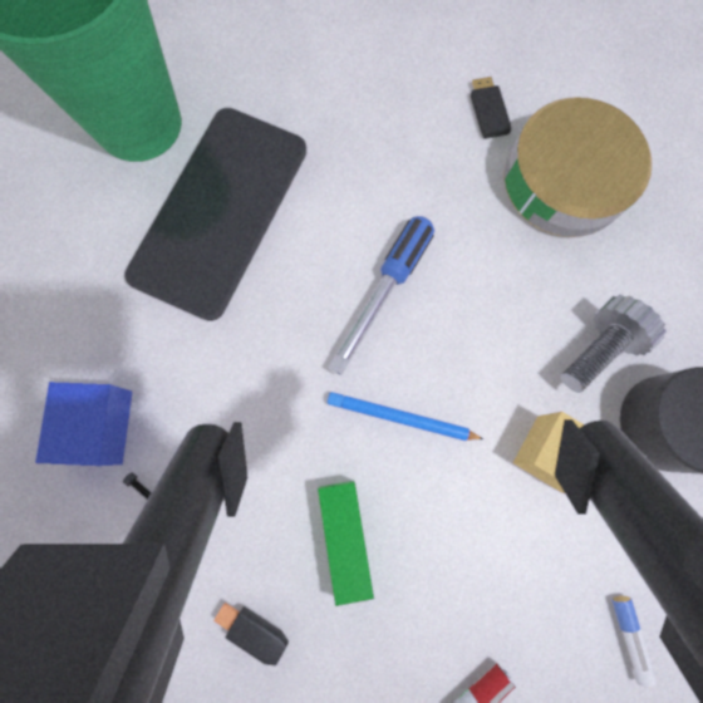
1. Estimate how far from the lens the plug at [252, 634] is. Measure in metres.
0.267
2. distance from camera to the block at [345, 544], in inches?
10.5
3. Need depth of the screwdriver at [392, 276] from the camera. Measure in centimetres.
30.5
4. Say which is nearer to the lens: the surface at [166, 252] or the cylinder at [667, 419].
cylinder at [667, 419]
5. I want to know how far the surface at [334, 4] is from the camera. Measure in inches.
14.3
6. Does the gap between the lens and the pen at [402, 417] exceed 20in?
No
